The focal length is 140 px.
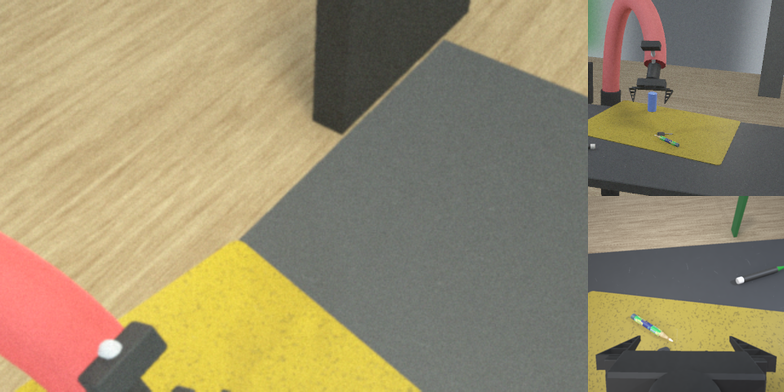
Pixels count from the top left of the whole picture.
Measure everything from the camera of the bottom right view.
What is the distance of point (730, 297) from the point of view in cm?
31.1

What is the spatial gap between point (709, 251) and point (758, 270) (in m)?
0.136

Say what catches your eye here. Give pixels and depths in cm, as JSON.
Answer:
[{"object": "marker", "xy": [649, 326], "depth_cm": 27.1}]

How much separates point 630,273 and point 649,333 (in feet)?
0.593

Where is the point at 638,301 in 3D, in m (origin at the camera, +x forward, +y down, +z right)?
(0.317, 0.017, -0.111)

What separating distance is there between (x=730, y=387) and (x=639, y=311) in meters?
0.257

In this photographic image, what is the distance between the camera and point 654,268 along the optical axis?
0.371 m

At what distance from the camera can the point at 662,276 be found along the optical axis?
13.98 inches

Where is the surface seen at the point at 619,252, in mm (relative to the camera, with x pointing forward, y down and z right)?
(414, -128, -207)

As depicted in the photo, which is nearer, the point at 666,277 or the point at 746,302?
the point at 746,302

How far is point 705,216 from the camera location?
1735 millimetres

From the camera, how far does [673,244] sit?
1485mm

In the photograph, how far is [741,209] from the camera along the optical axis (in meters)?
1.229

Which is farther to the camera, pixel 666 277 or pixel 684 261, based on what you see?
pixel 684 261

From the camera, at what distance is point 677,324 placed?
11.13 inches

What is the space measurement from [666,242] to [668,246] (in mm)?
67

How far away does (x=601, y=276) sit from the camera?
36.8 centimetres
